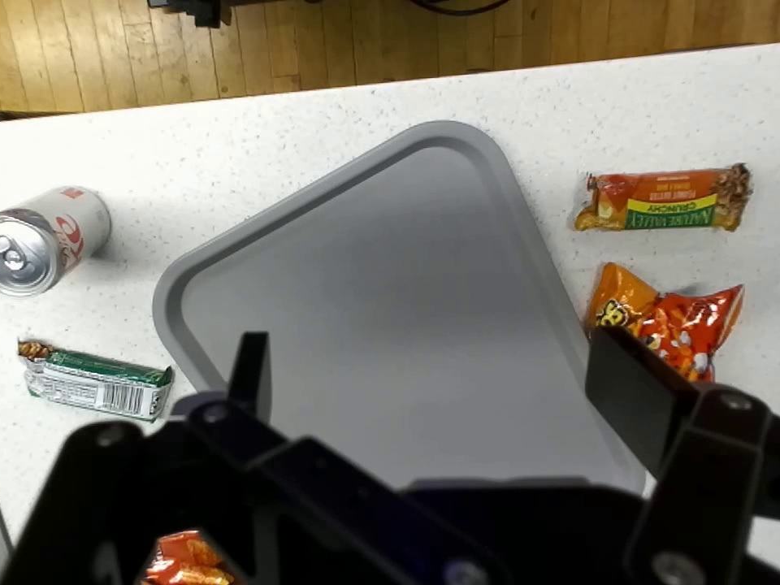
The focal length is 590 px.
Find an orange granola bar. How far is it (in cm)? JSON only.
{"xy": [666, 198], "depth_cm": 44.1}
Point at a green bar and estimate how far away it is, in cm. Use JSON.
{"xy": [98, 384], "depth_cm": 49.3}
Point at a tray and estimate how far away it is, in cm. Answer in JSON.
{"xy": [394, 284], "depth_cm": 48.7}
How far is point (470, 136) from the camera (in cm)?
43.5
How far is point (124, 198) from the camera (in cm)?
46.6
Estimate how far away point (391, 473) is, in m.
0.55
